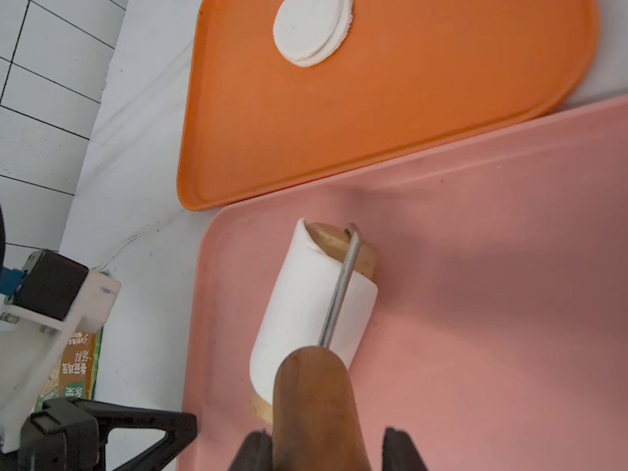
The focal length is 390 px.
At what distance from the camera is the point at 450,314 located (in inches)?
6.92

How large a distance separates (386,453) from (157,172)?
37.4cm

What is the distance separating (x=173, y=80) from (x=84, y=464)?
337 mm

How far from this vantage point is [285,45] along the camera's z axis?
28.0 centimetres

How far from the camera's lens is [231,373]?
262 millimetres

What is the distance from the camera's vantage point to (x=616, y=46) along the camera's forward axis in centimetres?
15.5

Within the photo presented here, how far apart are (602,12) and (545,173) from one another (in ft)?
0.23

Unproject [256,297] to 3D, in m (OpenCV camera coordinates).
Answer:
(-0.038, 0.039, 0.260)

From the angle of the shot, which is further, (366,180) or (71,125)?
(71,125)

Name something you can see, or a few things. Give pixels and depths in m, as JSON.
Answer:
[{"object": "dough", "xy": [305, 307], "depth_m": 0.176}, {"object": "orange tray", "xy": [449, 37], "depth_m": 0.205}, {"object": "pink mat", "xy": [627, 245], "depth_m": 0.140}]

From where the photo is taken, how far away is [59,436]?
187 millimetres

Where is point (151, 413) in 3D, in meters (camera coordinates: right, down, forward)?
(-0.095, 0.098, 0.232)

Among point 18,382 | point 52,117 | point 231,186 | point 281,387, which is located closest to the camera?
point 281,387

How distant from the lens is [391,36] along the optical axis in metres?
0.23

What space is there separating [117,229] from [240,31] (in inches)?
9.16

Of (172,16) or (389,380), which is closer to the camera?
(389,380)

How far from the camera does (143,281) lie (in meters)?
0.36

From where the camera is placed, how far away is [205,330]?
11.34 inches
